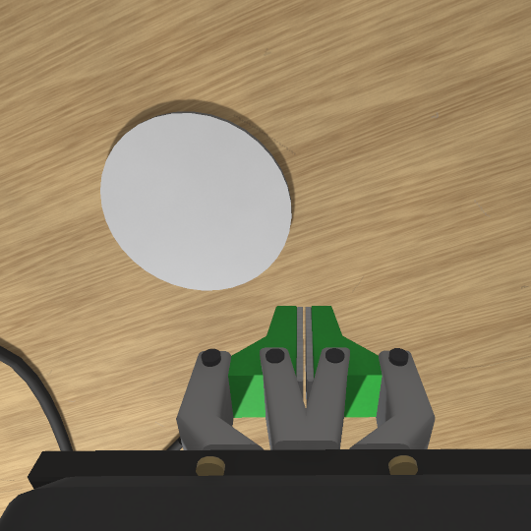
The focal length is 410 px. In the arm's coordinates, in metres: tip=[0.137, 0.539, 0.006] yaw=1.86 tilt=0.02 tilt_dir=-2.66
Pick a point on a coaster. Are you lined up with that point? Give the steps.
Coaster: at (196, 201)
Spot straight below the gripper: (302, 209)
Error right in the image ~ -0.050 m
Error up in the image ~ 0.006 m
Image right, in the arm's axes = (cos(yaw), sin(yaw)) = (cos(1.86), sin(1.86)) = (-0.285, 0.958)
Image up, in the arm's axes = (-sin(yaw), cos(yaw)) = (-0.958, -0.285)
Move = error right * image right + error up * image up = -0.050 * (-0.285, 0.958) + 0.006 * (-0.958, -0.285) = (0.009, -0.050) m
Goal = tip + move = (0.137, 0.539) + (0.009, -0.050) = (0.146, 0.489) m
Distance to move = sqrt(0.009**2 + (-0.050)**2) = 0.051 m
Lined up (within 0.02 m)? 0.051 >= 0.02, so no
